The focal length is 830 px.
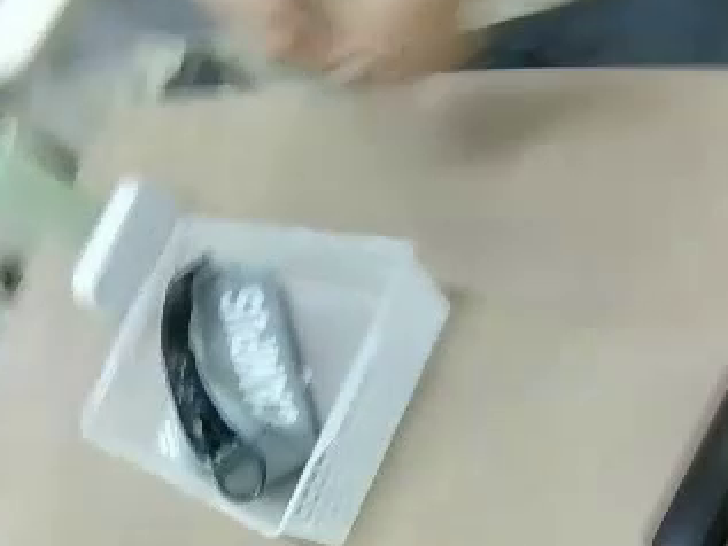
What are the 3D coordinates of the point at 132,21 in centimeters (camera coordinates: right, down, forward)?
(-95.5, -109.0, 334.4)

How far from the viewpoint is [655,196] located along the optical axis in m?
0.548

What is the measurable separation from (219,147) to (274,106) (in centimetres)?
8.2

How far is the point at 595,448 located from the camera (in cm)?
48.4

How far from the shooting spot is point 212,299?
2.231 feet

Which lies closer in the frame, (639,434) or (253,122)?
(639,434)

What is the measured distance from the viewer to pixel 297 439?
1.919ft

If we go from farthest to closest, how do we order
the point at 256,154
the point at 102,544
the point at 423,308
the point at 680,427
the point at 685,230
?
the point at 256,154
the point at 102,544
the point at 423,308
the point at 685,230
the point at 680,427

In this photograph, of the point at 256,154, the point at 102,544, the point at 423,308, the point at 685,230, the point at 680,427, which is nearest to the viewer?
the point at 680,427

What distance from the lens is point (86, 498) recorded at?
2.555 ft

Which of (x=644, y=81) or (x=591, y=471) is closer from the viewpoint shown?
(x=591, y=471)

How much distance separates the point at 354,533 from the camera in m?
0.560

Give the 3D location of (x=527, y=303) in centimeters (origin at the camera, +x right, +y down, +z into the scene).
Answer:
(11.3, 2.0, 56.9)

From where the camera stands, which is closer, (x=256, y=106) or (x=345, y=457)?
(x=345, y=457)

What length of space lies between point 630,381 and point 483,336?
0.121 meters

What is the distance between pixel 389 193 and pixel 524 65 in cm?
20.7

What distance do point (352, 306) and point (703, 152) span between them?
11.79 inches

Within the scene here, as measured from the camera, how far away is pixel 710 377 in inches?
18.15

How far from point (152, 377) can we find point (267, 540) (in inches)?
8.40

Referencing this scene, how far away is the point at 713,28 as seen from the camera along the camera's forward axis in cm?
72.8

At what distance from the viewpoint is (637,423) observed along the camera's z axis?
1.558ft

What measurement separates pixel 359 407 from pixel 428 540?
0.328 ft

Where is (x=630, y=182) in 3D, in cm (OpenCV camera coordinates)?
(18.8, -6.7, 56.8)
